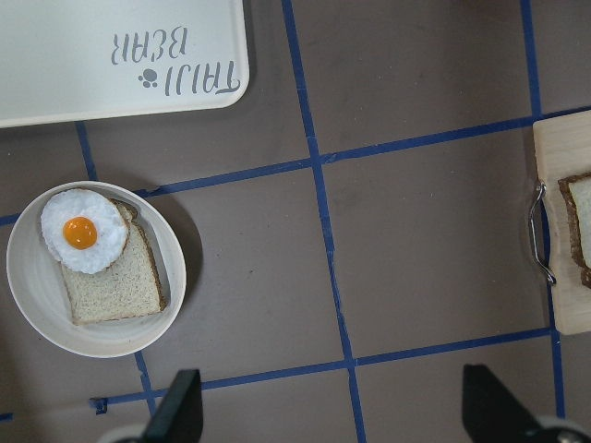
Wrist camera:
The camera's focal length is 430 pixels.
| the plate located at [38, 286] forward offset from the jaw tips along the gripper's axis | 32 centimeters. |
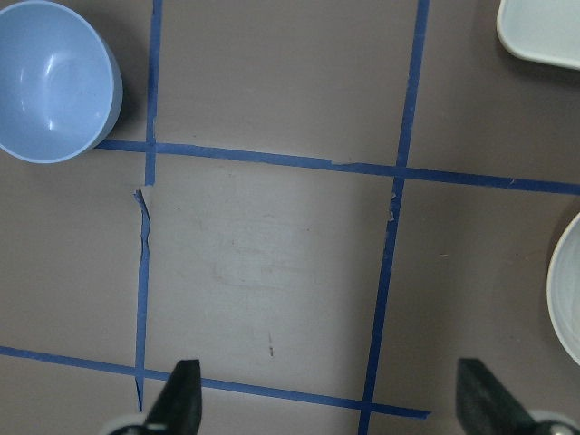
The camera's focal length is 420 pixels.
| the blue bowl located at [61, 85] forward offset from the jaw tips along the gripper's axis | 26 centimeters. |
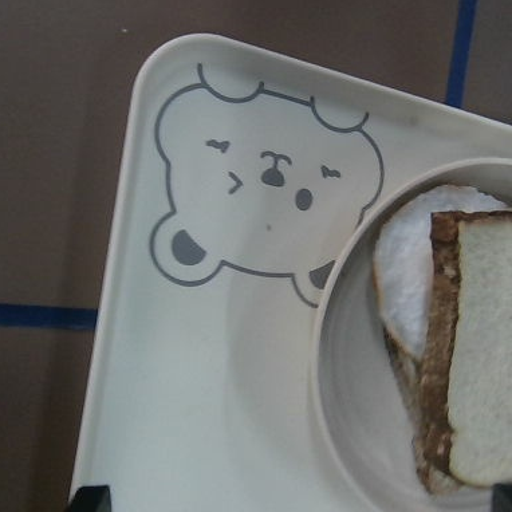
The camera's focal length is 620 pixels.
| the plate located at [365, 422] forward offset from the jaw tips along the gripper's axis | 16 centimeters. |
